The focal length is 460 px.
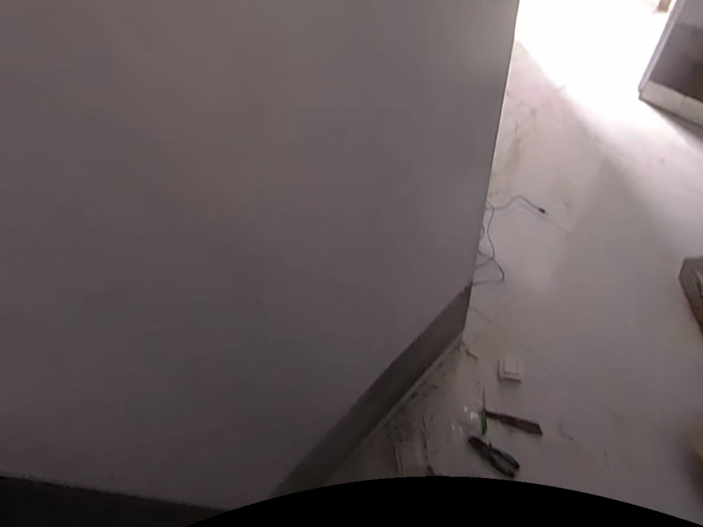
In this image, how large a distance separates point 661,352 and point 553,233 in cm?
53.2

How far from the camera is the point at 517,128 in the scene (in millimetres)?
1979

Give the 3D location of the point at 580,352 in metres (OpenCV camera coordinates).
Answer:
(0.786, 0.302, 1.512)

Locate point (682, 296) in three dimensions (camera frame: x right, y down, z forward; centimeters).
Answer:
(114.3, 11.3, 148.9)

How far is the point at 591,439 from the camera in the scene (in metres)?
1.371

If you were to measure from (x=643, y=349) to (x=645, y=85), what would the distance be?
1.218 meters

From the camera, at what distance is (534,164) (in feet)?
6.355

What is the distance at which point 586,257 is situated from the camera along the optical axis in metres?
1.657

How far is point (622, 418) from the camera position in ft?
4.649

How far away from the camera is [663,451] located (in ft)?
4.483

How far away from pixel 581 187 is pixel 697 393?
0.863 m

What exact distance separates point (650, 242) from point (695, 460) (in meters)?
0.731

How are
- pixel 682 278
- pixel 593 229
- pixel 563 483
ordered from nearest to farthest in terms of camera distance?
1. pixel 563 483
2. pixel 682 278
3. pixel 593 229

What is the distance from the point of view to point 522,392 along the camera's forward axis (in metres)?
1.470

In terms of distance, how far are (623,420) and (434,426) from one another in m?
0.613

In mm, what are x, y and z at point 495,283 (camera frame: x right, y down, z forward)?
(526, 72, 1627)

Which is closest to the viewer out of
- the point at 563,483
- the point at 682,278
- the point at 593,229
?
the point at 563,483

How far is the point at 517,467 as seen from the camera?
1.382 m

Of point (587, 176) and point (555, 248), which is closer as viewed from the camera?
point (555, 248)

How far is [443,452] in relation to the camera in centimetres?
141.0

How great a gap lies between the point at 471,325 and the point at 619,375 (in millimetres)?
510
